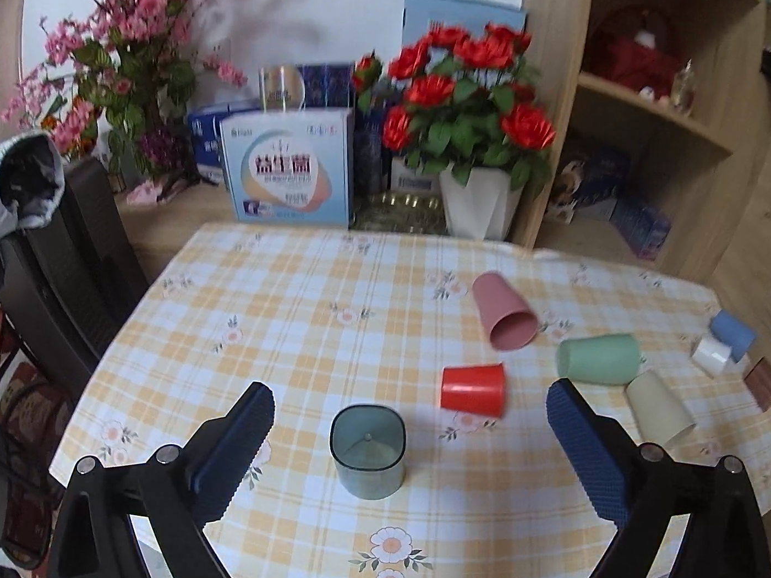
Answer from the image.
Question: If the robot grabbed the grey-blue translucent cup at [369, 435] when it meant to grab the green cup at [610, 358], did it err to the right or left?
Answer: Left.

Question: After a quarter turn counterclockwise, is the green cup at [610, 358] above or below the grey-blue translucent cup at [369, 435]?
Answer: Above.

